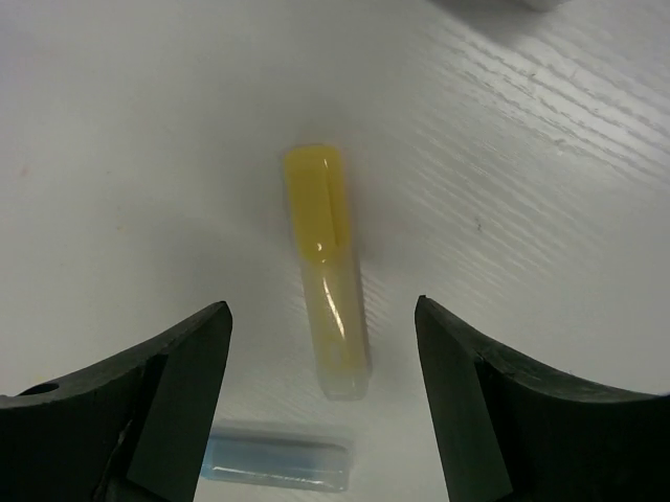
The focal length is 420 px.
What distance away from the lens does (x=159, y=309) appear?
21.2 cm

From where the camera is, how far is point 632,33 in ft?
0.458

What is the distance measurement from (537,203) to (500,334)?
60mm

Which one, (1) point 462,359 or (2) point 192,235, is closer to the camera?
(1) point 462,359

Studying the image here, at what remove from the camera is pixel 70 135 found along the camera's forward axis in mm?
189

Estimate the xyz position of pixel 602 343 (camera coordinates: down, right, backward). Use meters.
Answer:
(0.039, 0.115, -0.177)

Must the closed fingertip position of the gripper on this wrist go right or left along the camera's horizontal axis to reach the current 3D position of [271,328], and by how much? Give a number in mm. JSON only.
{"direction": "left", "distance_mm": 27}

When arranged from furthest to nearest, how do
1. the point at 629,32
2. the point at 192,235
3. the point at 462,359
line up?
the point at 192,235 > the point at 629,32 > the point at 462,359

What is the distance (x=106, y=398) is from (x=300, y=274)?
12.4cm

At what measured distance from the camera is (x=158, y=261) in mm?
203

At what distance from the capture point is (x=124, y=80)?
176 mm

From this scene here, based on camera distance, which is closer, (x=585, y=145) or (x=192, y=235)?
(x=585, y=145)

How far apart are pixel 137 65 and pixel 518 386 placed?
18.5 cm

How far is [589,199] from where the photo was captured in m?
0.159

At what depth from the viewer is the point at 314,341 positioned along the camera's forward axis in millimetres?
201

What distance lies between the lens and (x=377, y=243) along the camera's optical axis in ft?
0.591

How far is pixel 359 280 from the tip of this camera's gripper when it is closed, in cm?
4.1

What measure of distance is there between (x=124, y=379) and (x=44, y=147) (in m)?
0.169

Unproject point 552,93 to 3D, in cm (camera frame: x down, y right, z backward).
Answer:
(-5.9, 7.9, -15.0)

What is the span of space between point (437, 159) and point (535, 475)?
0.407 feet

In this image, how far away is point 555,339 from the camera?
180 mm

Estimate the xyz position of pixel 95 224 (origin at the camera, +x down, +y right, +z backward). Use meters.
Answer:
(-0.015, -0.119, -0.202)

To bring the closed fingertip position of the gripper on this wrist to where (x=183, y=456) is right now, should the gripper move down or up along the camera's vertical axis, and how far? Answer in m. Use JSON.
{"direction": "down", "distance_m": 0.031}

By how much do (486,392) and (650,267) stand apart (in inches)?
5.09

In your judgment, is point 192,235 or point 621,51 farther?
point 192,235

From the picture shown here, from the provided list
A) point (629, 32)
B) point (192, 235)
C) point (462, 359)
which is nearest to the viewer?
point (462, 359)

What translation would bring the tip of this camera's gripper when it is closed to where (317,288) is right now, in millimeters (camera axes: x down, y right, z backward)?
(-4, -4, -40)
